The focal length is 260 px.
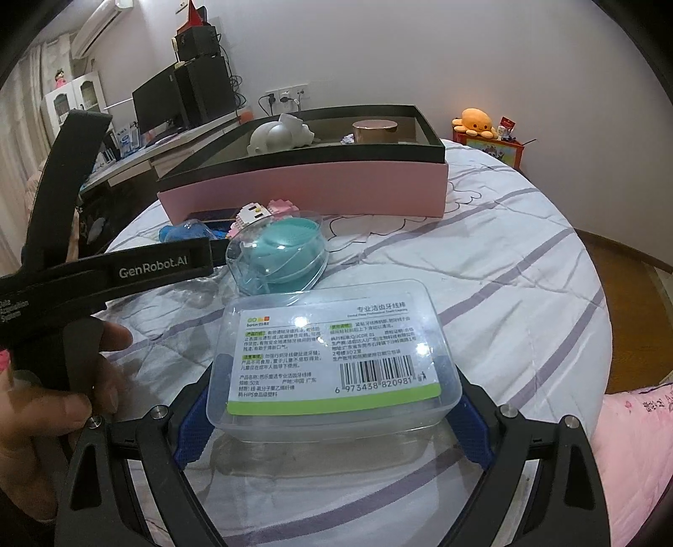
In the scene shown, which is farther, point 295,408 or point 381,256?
point 381,256

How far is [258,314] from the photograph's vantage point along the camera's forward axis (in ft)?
0.334

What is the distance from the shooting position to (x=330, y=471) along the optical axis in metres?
0.084

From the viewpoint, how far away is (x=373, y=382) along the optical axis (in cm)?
7.9

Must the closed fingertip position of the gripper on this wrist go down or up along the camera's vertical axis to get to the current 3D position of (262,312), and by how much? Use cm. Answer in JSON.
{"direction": "up", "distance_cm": 2.7}

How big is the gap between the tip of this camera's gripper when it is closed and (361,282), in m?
0.050

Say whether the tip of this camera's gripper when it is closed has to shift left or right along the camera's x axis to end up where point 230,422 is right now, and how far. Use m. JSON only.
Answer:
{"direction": "left", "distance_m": 0.035}

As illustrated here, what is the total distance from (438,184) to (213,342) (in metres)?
0.188

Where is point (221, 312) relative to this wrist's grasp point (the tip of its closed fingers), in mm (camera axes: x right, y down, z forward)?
(-70, -22, 24)

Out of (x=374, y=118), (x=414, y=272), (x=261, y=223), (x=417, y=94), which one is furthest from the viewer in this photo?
(x=417, y=94)

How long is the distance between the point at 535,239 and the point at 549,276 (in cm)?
4.3

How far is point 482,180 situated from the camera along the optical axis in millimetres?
229

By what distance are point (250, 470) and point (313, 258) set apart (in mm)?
119

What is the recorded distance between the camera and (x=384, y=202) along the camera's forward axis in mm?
194

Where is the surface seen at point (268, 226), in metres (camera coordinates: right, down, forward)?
(-0.043, -0.042, 0.170)

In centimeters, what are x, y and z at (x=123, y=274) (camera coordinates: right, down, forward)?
(-8.5, -0.6, 8.0)

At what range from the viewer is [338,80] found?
99.1 cm

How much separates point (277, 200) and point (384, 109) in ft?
0.829

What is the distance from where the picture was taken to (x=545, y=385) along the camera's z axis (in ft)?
0.286

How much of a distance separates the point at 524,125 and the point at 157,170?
1.886m

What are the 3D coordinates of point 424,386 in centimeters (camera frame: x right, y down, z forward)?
(3.0, 3.2, 7.7)

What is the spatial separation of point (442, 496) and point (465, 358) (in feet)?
0.211

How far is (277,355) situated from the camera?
89 millimetres

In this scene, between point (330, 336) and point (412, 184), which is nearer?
point (330, 336)

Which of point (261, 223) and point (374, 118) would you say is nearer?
point (261, 223)

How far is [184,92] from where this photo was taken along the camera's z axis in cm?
84.1

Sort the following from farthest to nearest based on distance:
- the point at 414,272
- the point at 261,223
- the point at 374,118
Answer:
1. the point at 374,118
2. the point at 261,223
3. the point at 414,272
